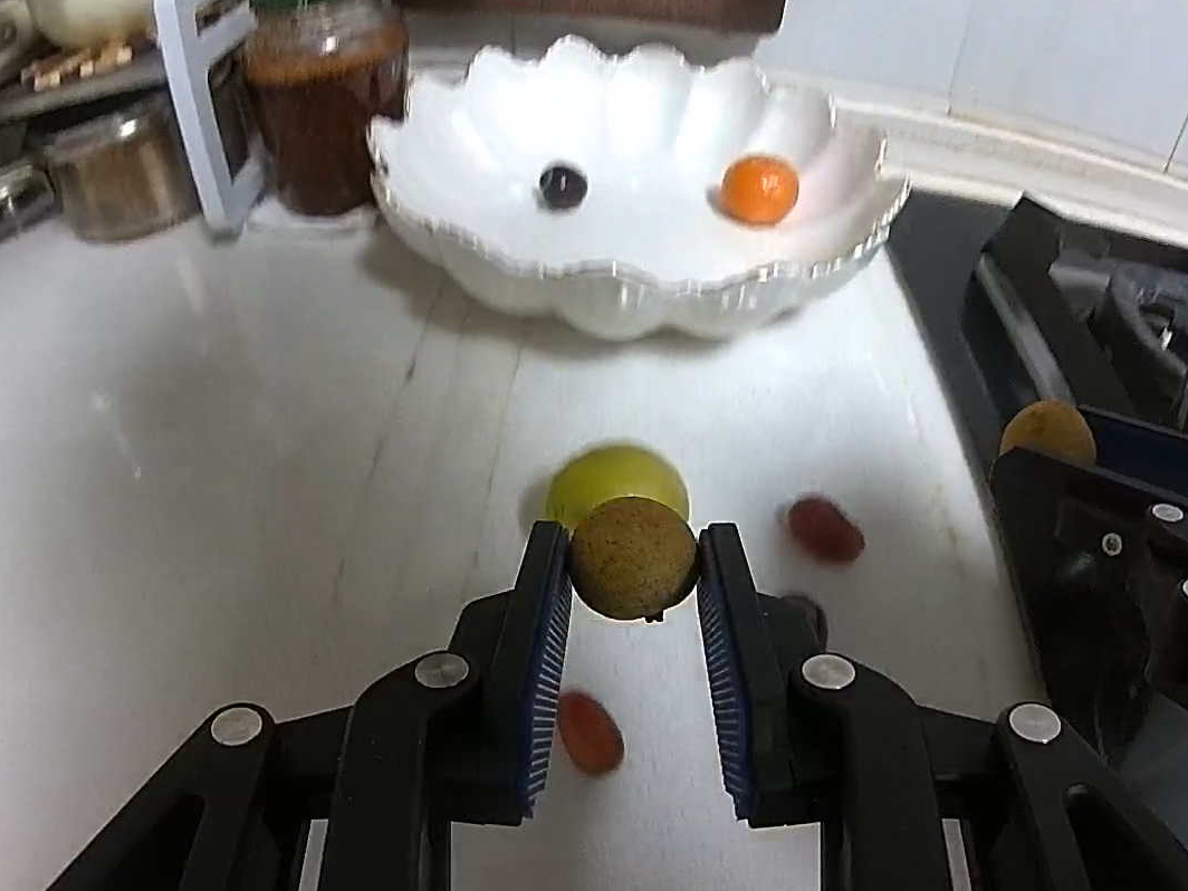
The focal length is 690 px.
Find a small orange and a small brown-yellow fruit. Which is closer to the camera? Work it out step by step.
Small orange: at (757, 190), depth ≈ 37.7 cm
Small brown-yellow fruit: at (634, 556), depth ≈ 10.8 cm
Compare the depths: 10.8 < 37.7
Closer: small brown-yellow fruit
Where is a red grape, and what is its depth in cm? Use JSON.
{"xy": [823, 529], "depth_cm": 24.2}
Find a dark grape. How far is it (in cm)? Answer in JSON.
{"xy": [563, 185], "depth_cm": 37.8}
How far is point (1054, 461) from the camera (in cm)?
13.0
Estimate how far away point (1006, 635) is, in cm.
22.1
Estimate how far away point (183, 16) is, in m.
0.263
